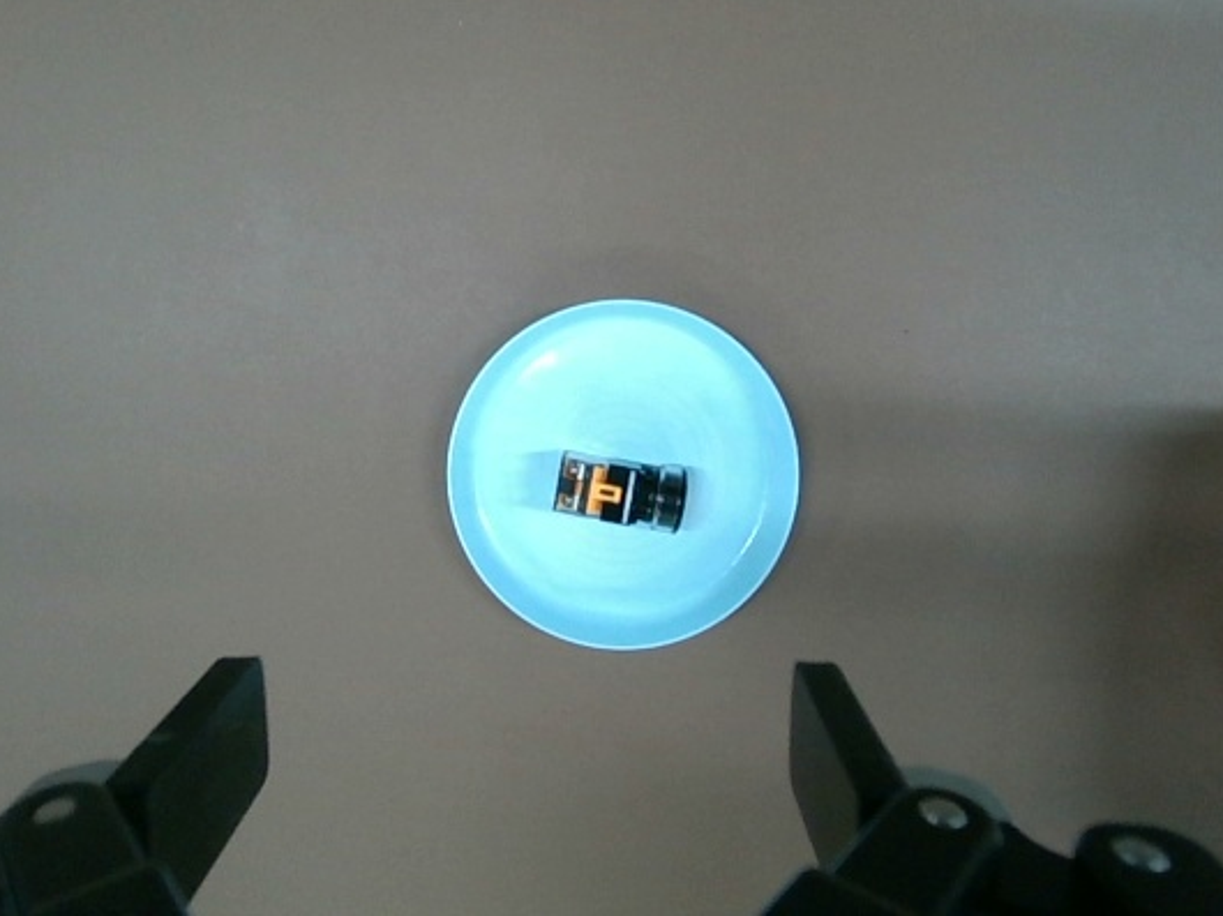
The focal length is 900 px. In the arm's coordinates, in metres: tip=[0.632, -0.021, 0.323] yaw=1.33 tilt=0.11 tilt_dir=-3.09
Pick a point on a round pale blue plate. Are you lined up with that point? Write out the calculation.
Round pale blue plate: pixel (610, 379)
Where the gripper would land: (583, 502)
Gap right in the image ≈ 0.015 m
Gap up in the image ≈ 0.062 m
Image right, in the arm's axes = (cos(yaw), sin(yaw)) = (cos(1.33), sin(1.33)) = (0.238, 0.971)
Image up, in the arm's axes = (-sin(yaw), cos(yaw)) = (-0.971, 0.238)
Move = gap right × image right + gap up × image up = 0.015 × (0.238, 0.971) + 0.062 × (-0.971, 0.238) = (-0.057, 0.029) m
New position = tip + move = (0.632, -0.021) + (-0.057, 0.029) = (0.575, 0.008) m
Distance to move = √((-0.057)² + 0.029²) = 0.064 m
Lined up (within 0.02 m)? 0.064 ≥ 0.02, so no
